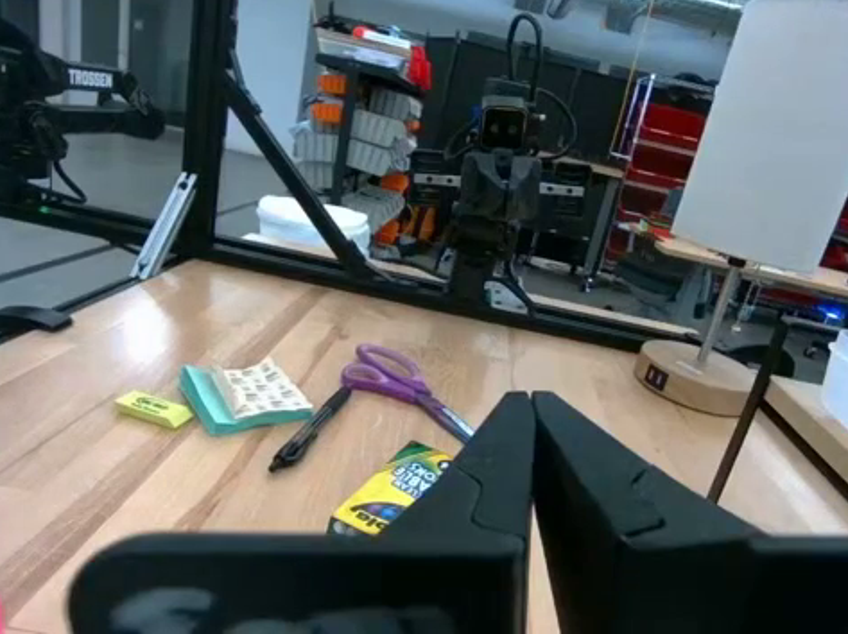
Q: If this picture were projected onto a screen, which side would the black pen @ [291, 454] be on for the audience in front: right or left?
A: left
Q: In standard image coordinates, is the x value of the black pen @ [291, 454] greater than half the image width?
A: no
